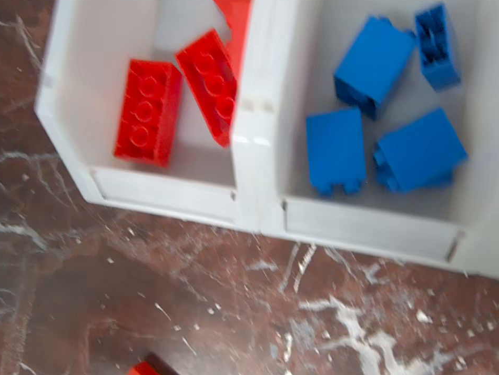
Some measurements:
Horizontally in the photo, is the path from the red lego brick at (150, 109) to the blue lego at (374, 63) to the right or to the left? right
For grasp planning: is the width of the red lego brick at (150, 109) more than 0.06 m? No
